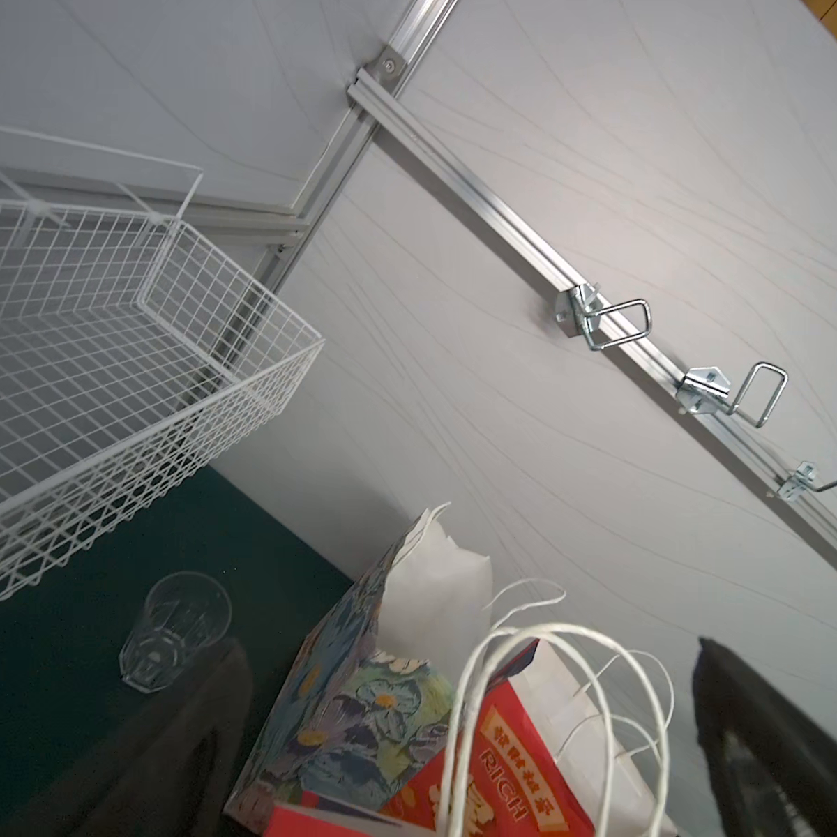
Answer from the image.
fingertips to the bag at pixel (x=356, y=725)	0.38 metres
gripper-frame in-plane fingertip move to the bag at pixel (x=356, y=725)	left by 0.09 metres and down by 0.32 metres
